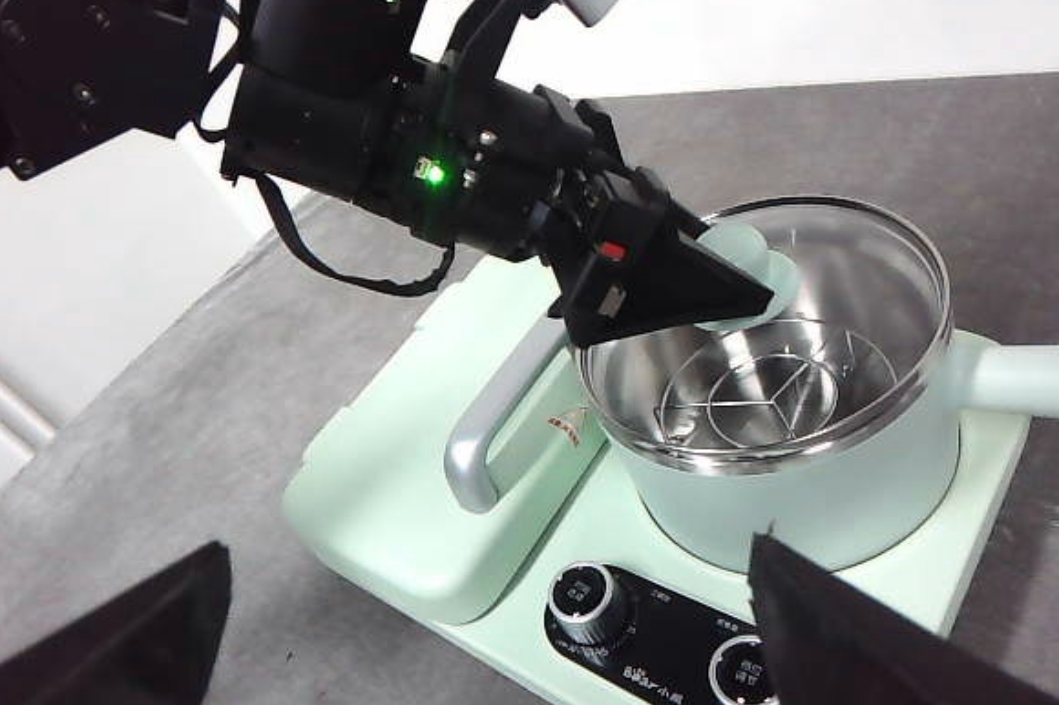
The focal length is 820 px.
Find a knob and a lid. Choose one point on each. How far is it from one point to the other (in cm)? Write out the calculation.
Knob: at (587, 598), depth ≈ 38.3 cm
Lid: at (809, 378), depth ≈ 38.8 cm
Gap in the image plane ≈ 14.7 cm
Depth gap = 38.8 − 38.3 = 0.5 cm
Total distance = √(gap in the image plane² + depth gap²) = √(14.7² + 0.5²) = 14.7 cm
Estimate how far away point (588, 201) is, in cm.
30.6
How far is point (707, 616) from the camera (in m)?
0.370
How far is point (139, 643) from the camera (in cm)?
9.5
